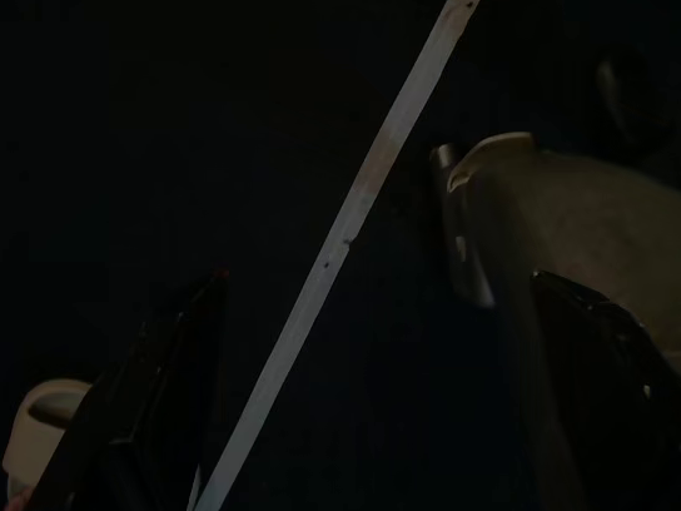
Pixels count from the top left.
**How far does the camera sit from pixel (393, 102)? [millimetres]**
590

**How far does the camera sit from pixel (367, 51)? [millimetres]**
580

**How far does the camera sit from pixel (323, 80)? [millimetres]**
586

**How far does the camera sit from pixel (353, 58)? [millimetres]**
581

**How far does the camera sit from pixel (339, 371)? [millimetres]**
657

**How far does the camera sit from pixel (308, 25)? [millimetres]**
575

